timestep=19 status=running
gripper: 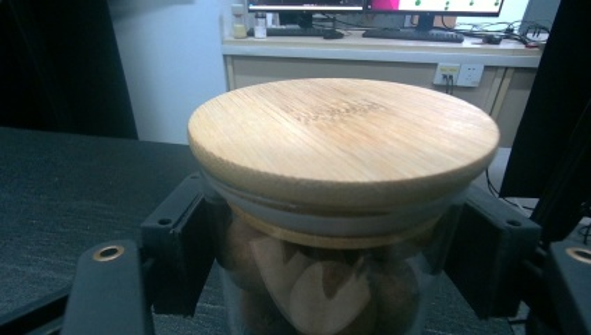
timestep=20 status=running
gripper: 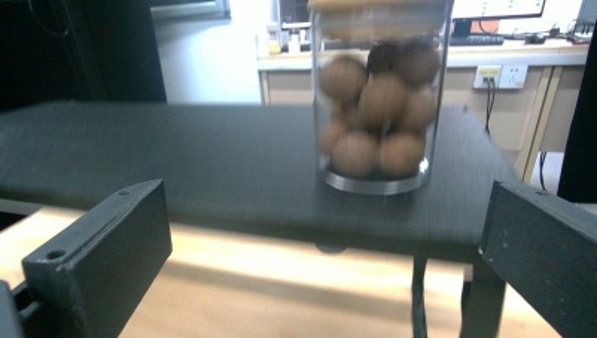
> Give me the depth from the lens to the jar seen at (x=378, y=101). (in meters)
roughly 0.15m
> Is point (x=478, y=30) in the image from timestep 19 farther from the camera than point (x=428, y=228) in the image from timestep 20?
yep
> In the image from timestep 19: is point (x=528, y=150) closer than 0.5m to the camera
nope
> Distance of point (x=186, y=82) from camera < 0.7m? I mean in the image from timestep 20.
nope
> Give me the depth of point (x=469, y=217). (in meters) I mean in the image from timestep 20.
roughly 0.15m
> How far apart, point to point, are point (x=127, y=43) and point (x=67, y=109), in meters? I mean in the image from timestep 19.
roughly 0.43m
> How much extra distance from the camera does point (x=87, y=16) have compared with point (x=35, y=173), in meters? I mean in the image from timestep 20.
roughly 1.14m
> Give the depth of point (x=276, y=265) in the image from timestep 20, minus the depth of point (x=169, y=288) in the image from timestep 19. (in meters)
0.36m
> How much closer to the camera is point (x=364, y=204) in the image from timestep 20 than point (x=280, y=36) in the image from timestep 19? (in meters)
1.29m
